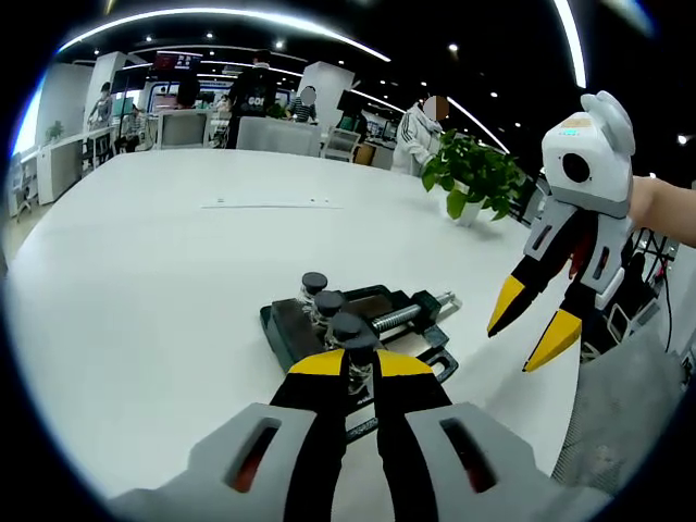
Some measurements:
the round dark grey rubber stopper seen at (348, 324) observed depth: 0.13 m.
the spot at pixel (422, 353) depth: 0.18 m.
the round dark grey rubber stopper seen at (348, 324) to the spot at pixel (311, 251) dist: 0.20 m.
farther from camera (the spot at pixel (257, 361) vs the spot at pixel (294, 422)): The spot at pixel (257, 361).
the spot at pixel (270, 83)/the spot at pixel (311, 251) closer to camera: The spot at pixel (311, 251).
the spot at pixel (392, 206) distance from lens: 0.64 m.
